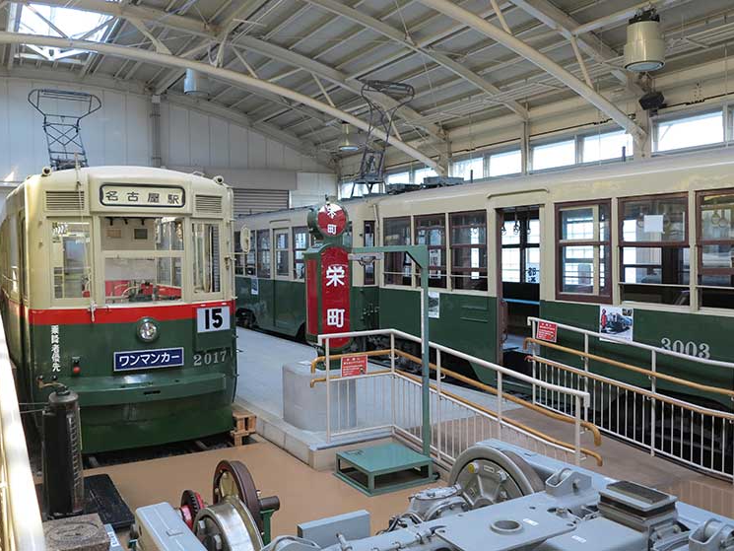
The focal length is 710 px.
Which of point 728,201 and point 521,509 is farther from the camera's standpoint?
point 728,201

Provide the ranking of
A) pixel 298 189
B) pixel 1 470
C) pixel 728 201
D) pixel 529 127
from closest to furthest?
pixel 1 470, pixel 728 201, pixel 529 127, pixel 298 189

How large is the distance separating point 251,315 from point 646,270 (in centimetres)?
1036

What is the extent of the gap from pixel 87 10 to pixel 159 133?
24.8 feet

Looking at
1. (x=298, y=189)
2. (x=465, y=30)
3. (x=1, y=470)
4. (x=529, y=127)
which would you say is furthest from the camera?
(x=298, y=189)

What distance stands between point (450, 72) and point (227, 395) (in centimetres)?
1021

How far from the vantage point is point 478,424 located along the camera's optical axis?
6.92 m

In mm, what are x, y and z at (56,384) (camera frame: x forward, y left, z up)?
(5336, 2308, -814)

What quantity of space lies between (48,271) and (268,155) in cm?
1667

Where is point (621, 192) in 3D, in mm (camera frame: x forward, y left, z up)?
(7252, -2597, 845)

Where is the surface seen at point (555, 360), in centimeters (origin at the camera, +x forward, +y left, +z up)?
(800, -212, -95)

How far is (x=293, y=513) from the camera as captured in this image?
5.54 m

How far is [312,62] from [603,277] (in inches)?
421

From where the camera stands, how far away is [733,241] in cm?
627

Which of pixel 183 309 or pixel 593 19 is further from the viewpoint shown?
pixel 593 19

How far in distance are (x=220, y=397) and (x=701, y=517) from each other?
5597mm

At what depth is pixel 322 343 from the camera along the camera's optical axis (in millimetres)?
6791

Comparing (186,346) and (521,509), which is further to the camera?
(186,346)

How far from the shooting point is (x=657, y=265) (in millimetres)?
7002

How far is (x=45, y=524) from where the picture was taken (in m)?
2.91

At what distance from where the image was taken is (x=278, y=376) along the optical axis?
32.8ft

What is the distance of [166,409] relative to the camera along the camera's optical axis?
6.88 meters

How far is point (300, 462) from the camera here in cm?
668
